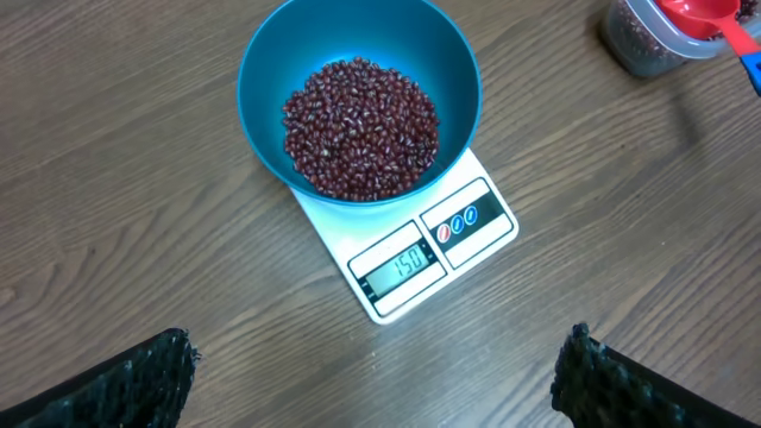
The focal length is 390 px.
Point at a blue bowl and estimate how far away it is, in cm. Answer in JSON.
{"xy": [400, 33], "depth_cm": 31.0}
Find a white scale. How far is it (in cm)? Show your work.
Position in the image: (406, 244)
Edges: (336, 260), (484, 169)
Size in pixels = √((484 − 336)² + (260 − 169)²) = 174 px
True size ≈ 15.1 cm
Depth = focal length × true size / size in pixels = 390 × 15.1 / 174 = 33.8 cm
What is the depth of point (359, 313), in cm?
33.2
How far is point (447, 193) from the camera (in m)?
0.335
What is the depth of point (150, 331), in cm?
31.9
